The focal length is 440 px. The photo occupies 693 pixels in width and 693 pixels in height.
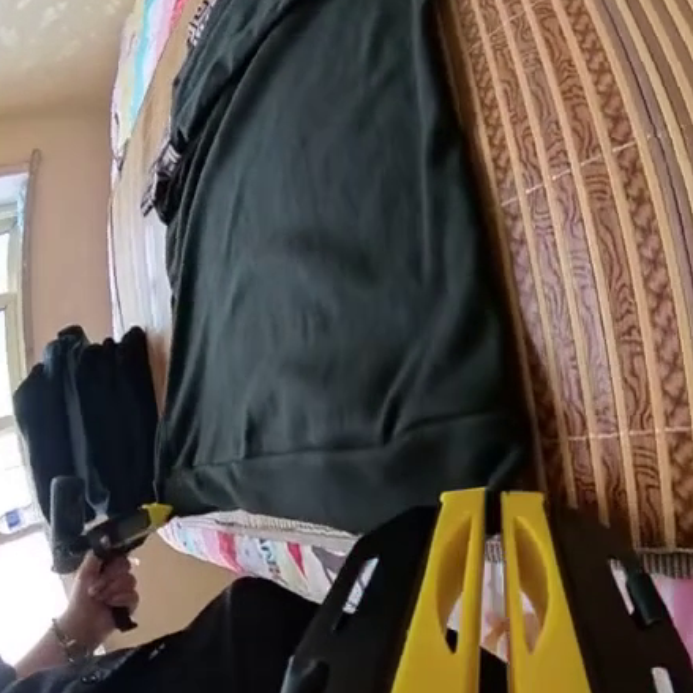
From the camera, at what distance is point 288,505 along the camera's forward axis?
342 millimetres

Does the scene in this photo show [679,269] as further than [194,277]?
No

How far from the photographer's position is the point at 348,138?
0.25 meters

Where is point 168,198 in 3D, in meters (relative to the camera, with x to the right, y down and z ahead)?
(-0.218, -0.187, 0.540)

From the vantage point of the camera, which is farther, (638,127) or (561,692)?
(638,127)

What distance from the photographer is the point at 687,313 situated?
0.393ft

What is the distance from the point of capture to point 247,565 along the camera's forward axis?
1.634 feet

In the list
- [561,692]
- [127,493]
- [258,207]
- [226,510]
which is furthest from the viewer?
[127,493]

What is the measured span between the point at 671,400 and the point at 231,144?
1.292 feet

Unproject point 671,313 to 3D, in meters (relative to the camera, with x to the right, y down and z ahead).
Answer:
(0.104, -0.019, 0.124)

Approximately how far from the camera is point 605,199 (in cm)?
14.4

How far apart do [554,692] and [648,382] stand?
11.9cm

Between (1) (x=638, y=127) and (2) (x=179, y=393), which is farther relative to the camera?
(2) (x=179, y=393)

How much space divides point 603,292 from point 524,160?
0.216 ft

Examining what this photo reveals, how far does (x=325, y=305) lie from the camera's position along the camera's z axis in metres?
0.27

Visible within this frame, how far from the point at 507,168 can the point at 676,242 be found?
0.08 meters

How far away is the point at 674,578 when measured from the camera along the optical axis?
11.7 centimetres

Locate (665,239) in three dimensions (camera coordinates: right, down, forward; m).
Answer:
(0.100, -0.044, 0.126)

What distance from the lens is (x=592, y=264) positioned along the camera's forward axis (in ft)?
0.49

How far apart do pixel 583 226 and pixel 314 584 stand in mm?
342

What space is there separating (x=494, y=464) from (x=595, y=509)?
46 millimetres

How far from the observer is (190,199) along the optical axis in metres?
0.48

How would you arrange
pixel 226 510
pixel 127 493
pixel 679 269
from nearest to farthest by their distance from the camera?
pixel 679 269, pixel 226 510, pixel 127 493
